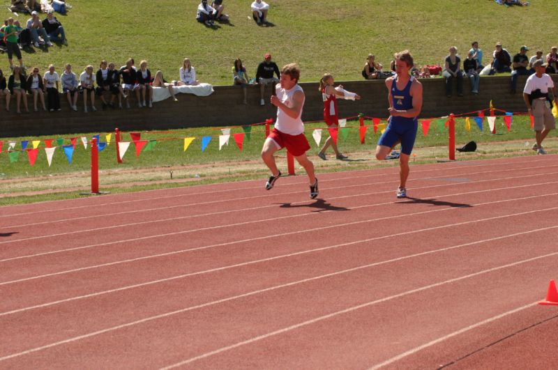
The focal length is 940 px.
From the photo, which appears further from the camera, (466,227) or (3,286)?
(466,227)

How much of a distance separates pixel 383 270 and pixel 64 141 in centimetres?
1684

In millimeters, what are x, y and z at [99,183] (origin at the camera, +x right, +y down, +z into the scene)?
(-3403, -26, 17766)

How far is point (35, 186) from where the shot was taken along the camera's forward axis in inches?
694

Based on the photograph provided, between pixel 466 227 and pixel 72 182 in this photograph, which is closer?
pixel 466 227

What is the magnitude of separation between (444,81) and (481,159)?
11.7m

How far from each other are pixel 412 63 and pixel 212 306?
20.9ft

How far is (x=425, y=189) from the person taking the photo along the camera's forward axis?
14398mm

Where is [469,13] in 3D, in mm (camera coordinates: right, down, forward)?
(8647, -7778, 42500)

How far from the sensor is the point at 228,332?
21.6ft

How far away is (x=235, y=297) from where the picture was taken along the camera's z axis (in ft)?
24.9

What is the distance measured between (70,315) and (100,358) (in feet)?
4.09

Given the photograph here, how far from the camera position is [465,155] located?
21.8m

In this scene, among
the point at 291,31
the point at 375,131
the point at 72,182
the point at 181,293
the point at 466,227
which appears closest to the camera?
the point at 181,293

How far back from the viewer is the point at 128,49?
3145 centimetres

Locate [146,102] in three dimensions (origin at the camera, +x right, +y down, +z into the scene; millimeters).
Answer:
(-3842, -2400, 27109)

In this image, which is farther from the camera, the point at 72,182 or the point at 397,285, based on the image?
the point at 72,182

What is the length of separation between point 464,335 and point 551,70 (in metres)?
28.7

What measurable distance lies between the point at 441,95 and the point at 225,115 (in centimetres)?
787

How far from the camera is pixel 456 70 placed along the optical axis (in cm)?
3162

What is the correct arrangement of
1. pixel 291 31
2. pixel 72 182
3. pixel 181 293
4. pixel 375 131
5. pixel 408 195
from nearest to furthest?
pixel 181 293 → pixel 408 195 → pixel 72 182 → pixel 375 131 → pixel 291 31

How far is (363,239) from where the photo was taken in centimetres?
1016

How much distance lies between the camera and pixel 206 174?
61.8 feet
